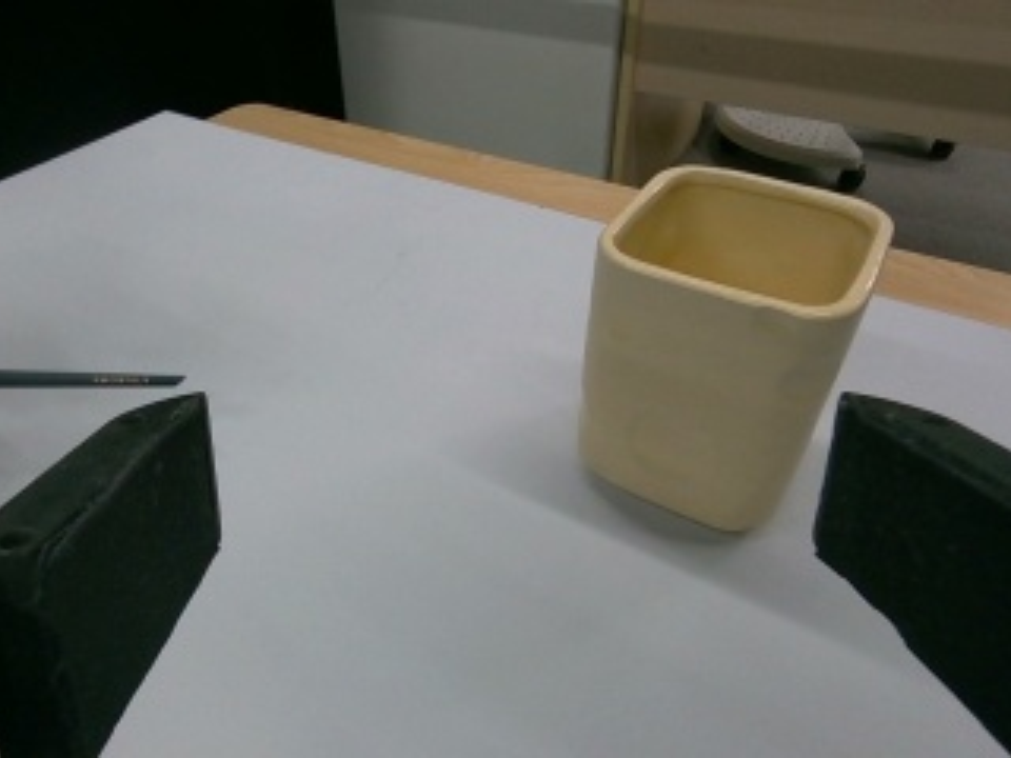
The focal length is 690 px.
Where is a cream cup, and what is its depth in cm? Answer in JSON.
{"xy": [734, 339], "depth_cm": 20.4}
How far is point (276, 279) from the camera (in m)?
0.42
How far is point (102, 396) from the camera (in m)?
0.34
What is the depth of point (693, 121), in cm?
193.3
